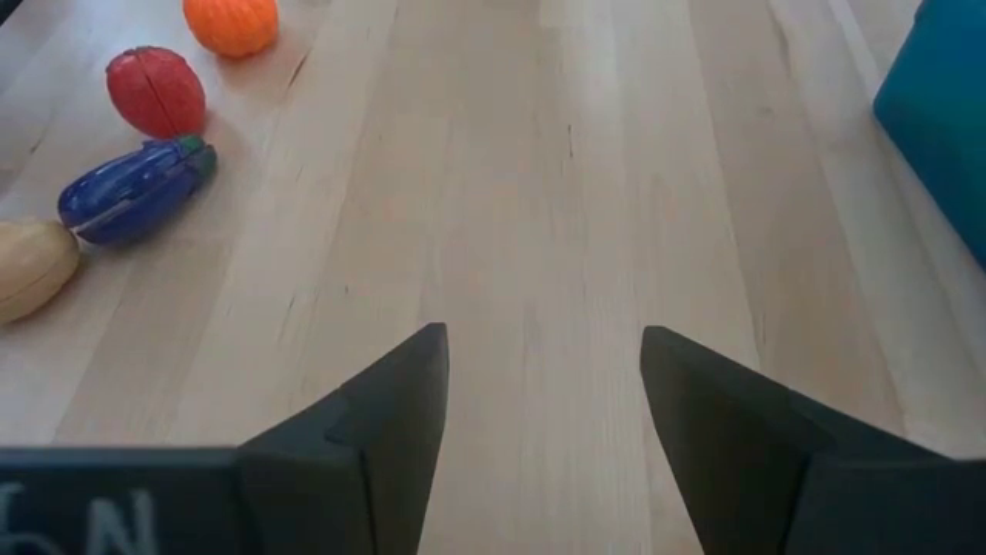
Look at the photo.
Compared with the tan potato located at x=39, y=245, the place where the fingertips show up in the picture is lower.
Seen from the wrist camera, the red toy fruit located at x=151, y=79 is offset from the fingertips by 184 mm left.
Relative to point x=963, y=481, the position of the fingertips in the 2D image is higher.
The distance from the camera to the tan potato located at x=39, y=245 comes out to 216 mm.
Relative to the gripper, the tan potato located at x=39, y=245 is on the left.
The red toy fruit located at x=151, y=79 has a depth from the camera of 253 mm.
